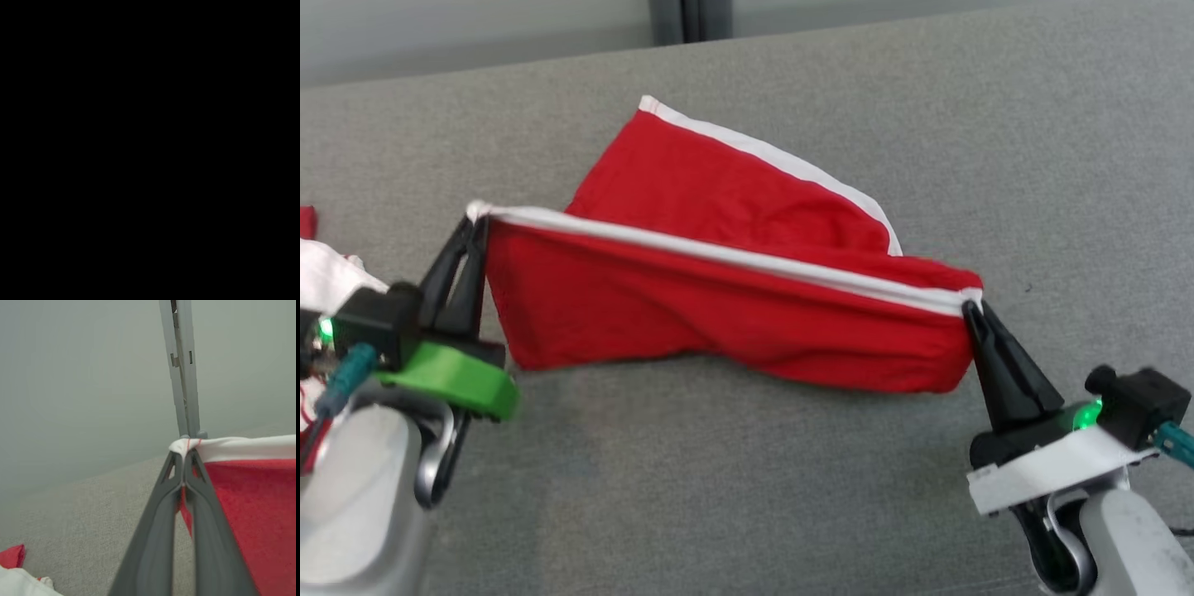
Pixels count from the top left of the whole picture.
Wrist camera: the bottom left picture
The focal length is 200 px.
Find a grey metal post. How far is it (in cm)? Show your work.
Location: (184, 364)
Endpoints: (169, 369), (195, 367)
Size in the image = sqrt((195 - 169)**2 + (369 - 367)**2) = 26 px
True size ~ 7.8 cm
Distance = focal length * true size / size in the image = 200 * 7.8 / 26 = 60.0 cm
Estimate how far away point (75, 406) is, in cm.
52.4
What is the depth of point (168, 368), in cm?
55.8
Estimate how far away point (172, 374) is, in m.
0.57
